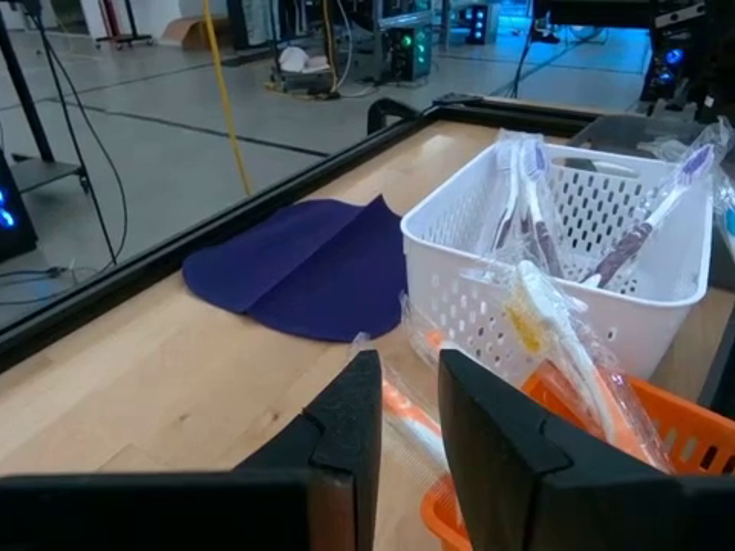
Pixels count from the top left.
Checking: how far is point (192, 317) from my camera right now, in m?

0.345 m

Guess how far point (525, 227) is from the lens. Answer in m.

0.337 m

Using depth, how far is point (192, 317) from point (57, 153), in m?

3.361 m

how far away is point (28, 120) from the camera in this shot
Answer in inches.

103.4 in

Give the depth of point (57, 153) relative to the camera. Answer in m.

3.056 m

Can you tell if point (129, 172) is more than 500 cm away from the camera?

no

